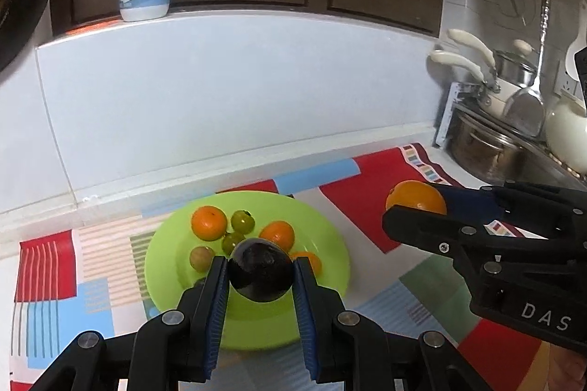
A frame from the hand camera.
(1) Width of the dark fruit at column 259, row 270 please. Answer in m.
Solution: 0.028 meters
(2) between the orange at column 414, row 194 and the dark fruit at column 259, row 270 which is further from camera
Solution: The orange is deeper.
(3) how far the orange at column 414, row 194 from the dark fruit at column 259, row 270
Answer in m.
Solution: Best guess: 0.086 meters.
